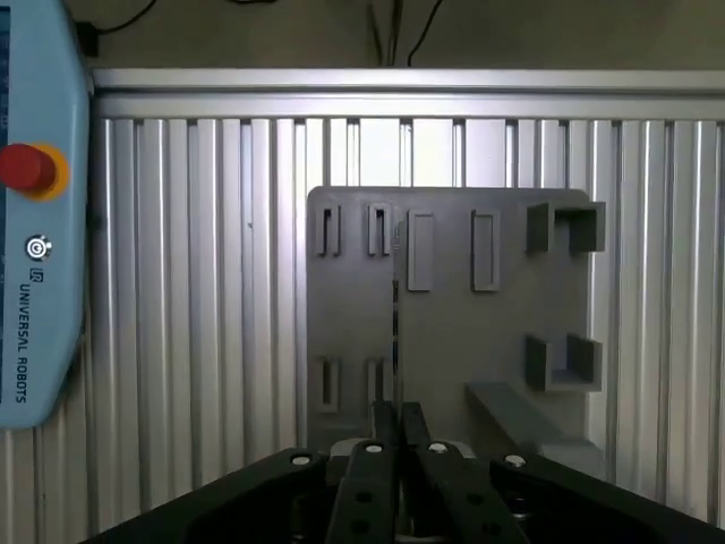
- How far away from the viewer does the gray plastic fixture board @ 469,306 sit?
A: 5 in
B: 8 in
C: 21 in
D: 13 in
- D
